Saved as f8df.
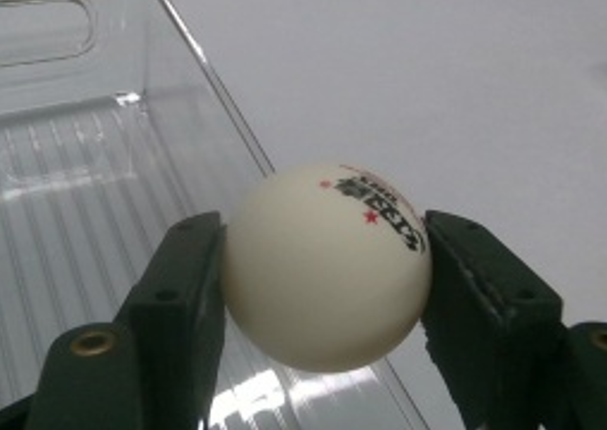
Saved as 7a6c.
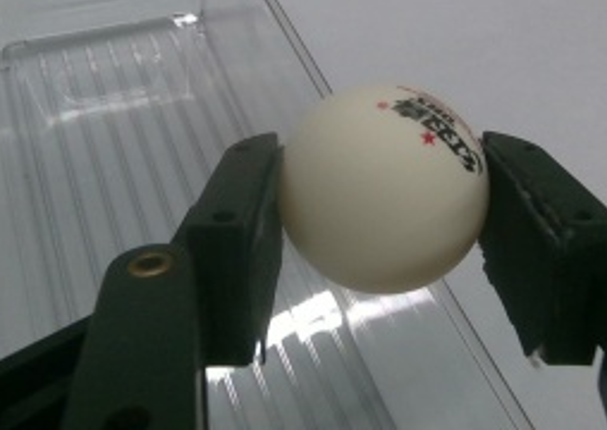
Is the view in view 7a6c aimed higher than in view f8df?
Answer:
no
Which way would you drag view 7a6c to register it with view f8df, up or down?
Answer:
down
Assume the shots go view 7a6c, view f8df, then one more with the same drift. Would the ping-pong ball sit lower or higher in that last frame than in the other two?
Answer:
lower
